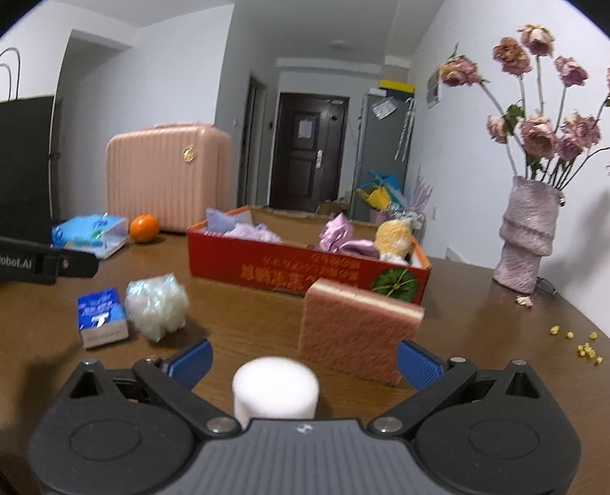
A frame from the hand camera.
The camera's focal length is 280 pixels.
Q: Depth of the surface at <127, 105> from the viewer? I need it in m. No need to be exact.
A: Around 2.41 meters
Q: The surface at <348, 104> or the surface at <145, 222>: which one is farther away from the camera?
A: The surface at <348, 104>
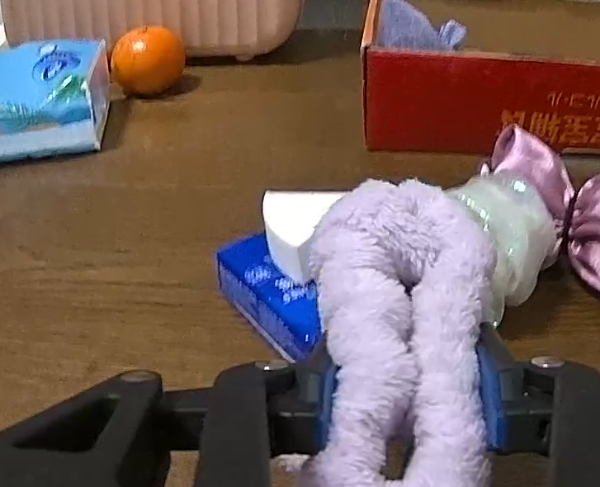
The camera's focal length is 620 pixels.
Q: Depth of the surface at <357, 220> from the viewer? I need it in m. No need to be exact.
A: Around 0.15 meters
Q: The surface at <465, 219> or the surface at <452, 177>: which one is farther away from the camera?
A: The surface at <452, 177>
